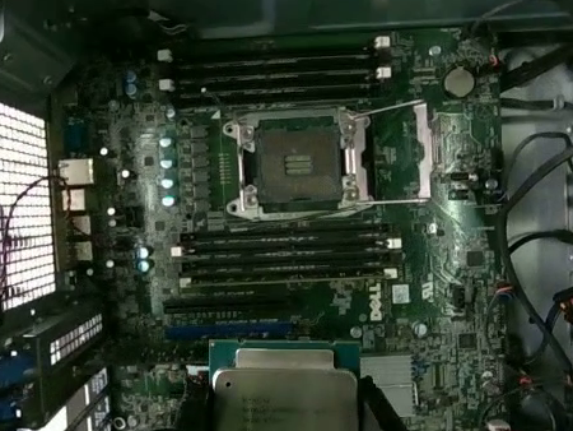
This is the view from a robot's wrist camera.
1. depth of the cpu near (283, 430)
0.142 m.
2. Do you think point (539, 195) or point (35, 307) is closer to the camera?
Point (35, 307).
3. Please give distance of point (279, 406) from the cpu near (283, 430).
0.007 m.
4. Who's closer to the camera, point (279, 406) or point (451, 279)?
Point (279, 406).
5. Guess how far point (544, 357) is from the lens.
0.362 m.
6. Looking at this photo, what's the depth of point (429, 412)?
0.363 m.
